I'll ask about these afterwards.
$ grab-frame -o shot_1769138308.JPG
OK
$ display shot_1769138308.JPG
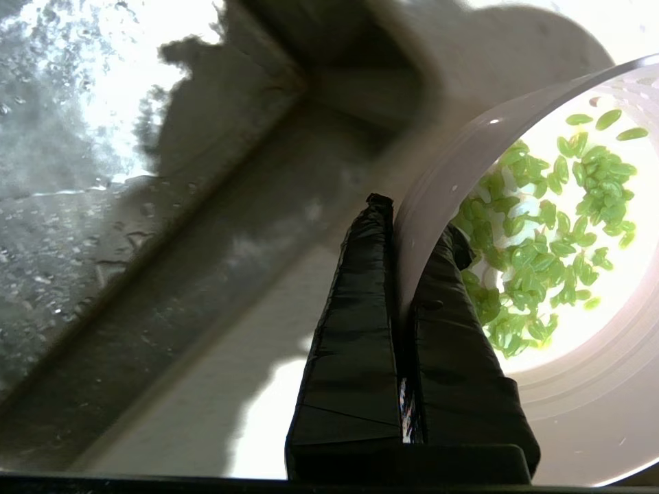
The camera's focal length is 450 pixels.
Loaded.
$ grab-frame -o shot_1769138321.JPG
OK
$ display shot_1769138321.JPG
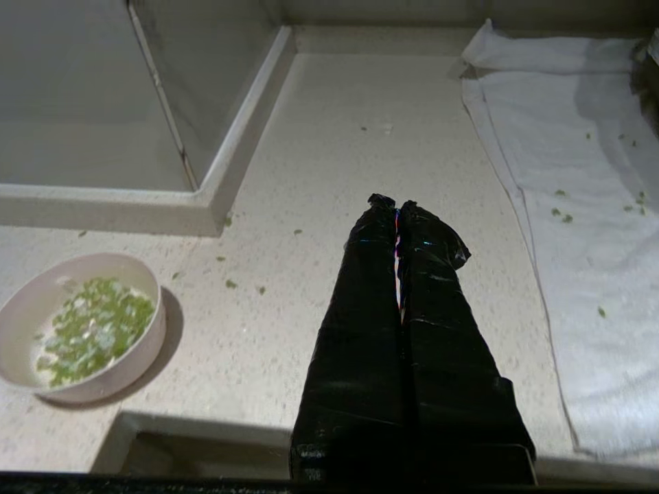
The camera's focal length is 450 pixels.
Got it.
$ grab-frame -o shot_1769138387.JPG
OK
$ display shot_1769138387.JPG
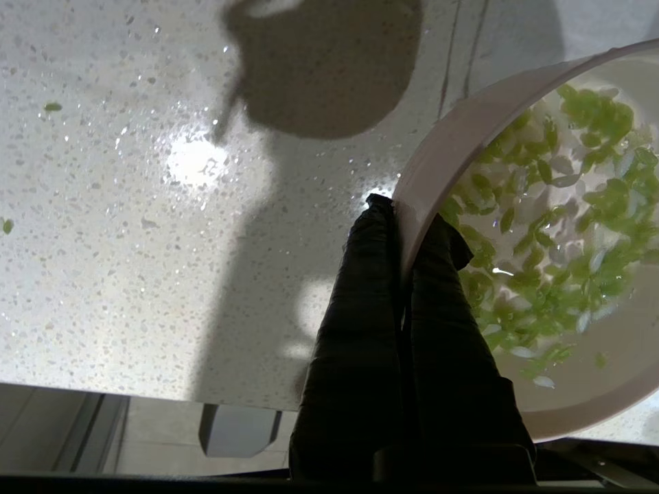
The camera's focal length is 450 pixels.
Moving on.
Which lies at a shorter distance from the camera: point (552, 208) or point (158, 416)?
Point (552, 208)
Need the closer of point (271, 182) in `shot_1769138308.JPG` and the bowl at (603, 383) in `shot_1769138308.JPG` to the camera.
The bowl at (603, 383) in `shot_1769138308.JPG`
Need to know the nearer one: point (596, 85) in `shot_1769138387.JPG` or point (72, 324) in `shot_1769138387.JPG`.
Point (596, 85) in `shot_1769138387.JPG`
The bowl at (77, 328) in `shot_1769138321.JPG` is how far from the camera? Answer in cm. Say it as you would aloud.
Thirty-four centimetres
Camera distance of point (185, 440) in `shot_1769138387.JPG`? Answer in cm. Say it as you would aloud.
One hundred twenty-seven centimetres
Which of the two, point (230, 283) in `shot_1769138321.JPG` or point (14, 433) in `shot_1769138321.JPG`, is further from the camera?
Point (230, 283) in `shot_1769138321.JPG`
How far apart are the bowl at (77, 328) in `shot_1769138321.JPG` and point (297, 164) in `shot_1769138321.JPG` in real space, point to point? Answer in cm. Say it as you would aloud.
Twenty-eight centimetres
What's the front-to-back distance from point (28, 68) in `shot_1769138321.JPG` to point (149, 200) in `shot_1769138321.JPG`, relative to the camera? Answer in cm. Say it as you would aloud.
Seven centimetres
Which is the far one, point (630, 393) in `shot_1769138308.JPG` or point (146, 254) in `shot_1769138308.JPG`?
Point (146, 254) in `shot_1769138308.JPG`
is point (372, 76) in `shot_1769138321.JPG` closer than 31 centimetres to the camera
No
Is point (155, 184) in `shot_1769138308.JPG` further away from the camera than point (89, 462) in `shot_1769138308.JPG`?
No
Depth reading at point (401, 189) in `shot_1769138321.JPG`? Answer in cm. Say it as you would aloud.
Forty-eight centimetres
